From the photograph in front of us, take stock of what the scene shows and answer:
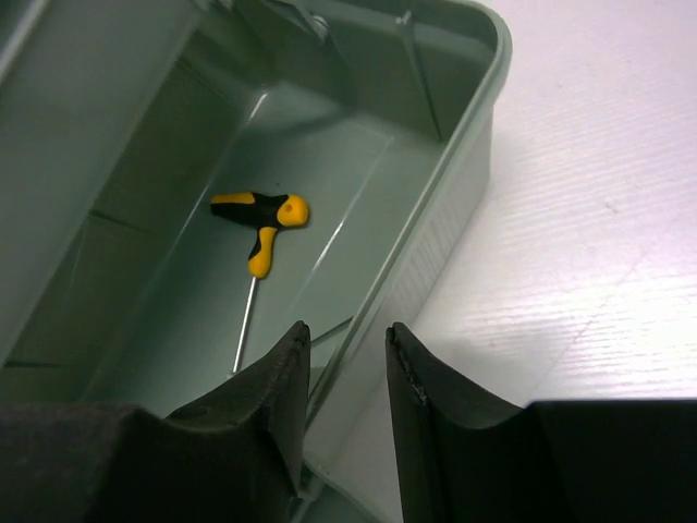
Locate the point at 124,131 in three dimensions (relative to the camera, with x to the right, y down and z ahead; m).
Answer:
(-0.095, -0.056, 0.181)

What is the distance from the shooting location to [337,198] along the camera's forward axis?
24.4 centimetres

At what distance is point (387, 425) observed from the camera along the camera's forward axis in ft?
0.737

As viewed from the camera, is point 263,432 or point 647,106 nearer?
point 263,432

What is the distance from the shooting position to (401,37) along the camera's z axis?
0.166 meters

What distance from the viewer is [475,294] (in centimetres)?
23.0

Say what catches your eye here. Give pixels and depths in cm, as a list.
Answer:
- T-handle key (261, 223): 24.9 cm

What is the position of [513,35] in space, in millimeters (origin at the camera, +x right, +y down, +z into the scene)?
(101, -140, 262)

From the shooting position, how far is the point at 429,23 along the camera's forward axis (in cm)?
15.6

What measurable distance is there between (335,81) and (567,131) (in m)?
0.132

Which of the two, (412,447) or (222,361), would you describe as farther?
(222,361)

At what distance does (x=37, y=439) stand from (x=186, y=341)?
0.825 feet

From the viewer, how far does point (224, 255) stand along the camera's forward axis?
26.7 centimetres

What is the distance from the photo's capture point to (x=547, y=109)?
0.801ft

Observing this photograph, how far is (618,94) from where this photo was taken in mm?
233

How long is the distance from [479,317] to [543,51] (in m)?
0.164

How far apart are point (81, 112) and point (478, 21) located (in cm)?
14.8

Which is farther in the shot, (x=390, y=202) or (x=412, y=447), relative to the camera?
(x=390, y=202)
